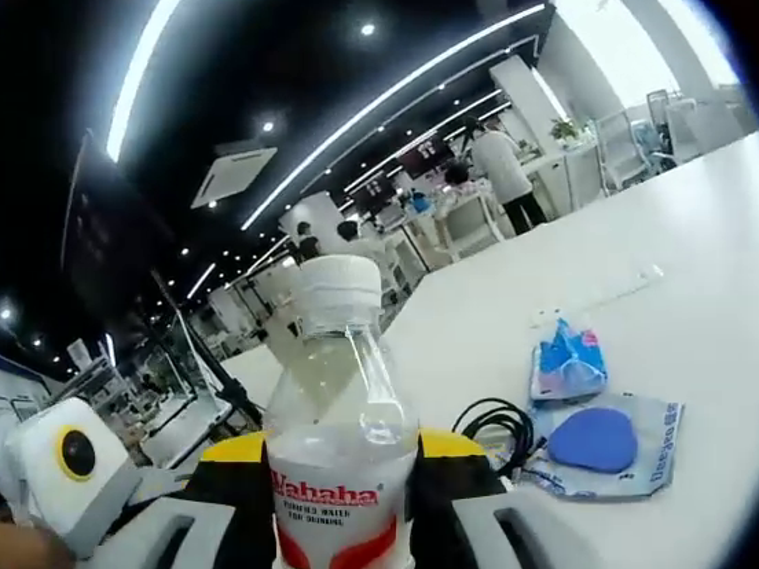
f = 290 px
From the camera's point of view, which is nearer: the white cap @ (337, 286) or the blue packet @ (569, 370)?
white cap
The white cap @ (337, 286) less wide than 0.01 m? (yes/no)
no
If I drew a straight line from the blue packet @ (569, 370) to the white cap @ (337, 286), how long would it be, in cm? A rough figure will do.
31
